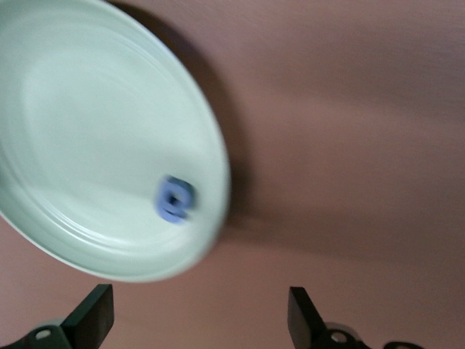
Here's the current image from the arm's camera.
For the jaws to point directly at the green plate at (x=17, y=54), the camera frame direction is up.
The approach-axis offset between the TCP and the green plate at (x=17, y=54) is 3.7 cm.
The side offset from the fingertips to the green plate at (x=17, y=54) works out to 11.9 cm to the left.
